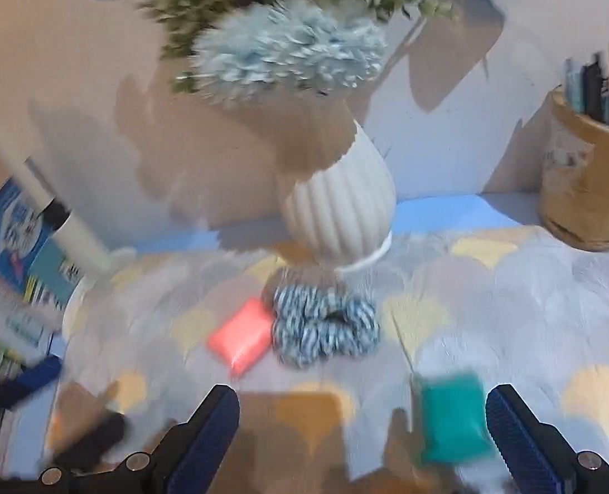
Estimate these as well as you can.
Estimate depth: the surface at (x=598, y=253).
=> 20.5 centimeters.
If I'm looking through this camera, how far away is the surface at (x=303, y=60)?
=> 15.2 centimeters.
Please tell me the depth of the surface at (x=128, y=183) as seen from the camera.
=> 38.1 centimeters.
Give me the range from the camera to the surface at (x=578, y=214).
=> 20.9 centimeters.
how far apart the surface at (x=578, y=214) and the surface at (x=540, y=287)
=> 7.3 centimeters.
